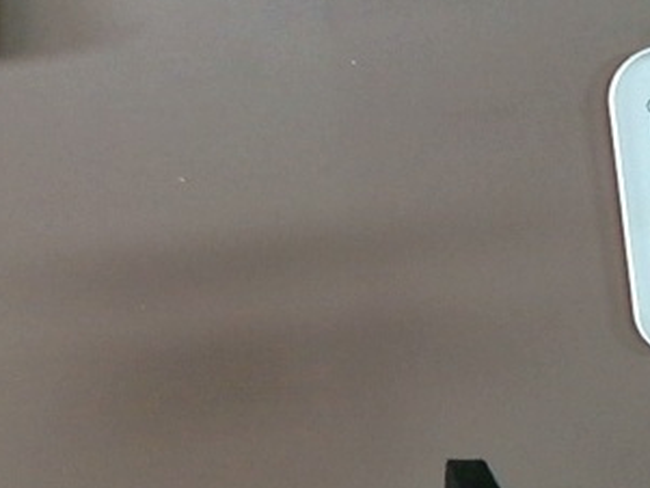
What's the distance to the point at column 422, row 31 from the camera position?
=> ~562 millimetres
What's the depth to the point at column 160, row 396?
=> ~602 millimetres
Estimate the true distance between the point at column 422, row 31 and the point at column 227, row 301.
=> ~229 millimetres
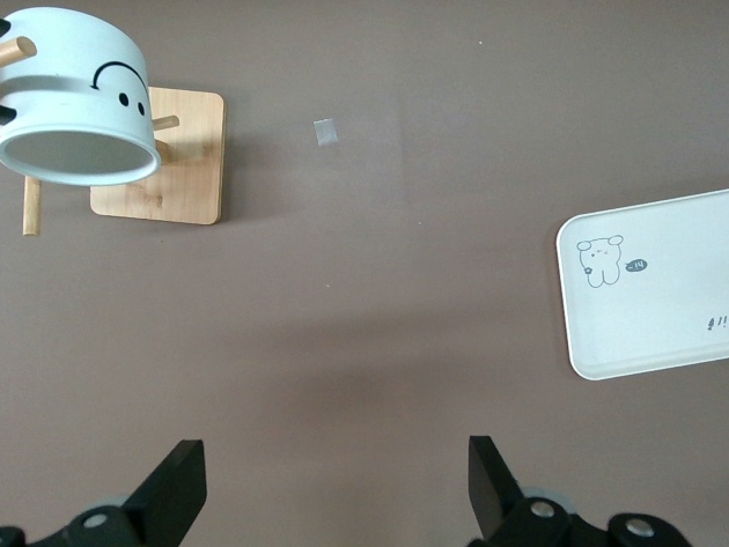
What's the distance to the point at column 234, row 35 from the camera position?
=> ~545 millimetres
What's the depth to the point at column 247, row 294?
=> ~581 millimetres
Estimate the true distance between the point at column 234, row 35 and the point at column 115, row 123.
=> ~322 millimetres
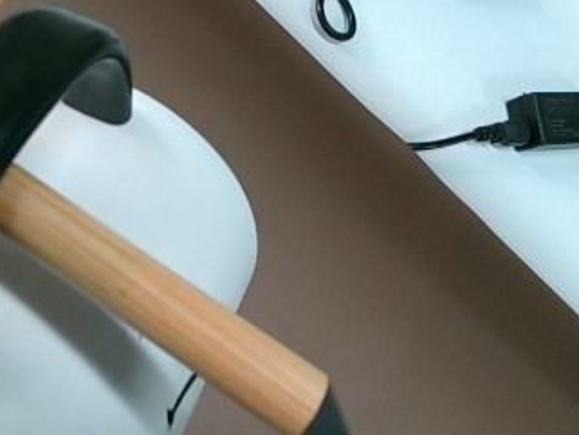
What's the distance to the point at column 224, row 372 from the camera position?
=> ~93 millimetres
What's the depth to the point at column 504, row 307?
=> ~570 millimetres
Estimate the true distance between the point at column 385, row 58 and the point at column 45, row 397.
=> ~476 millimetres
